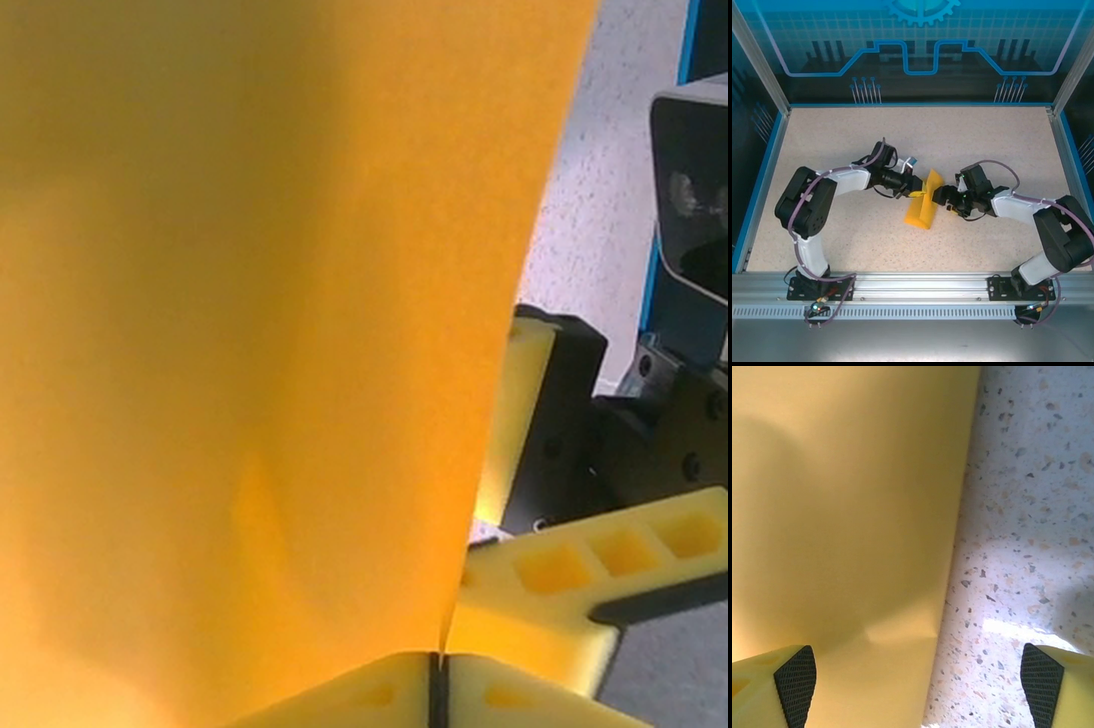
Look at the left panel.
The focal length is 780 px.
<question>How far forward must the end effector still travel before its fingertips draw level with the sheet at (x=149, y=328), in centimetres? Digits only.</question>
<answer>5</answer>
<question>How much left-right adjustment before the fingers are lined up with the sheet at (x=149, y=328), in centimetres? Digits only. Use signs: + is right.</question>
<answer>-5</answer>
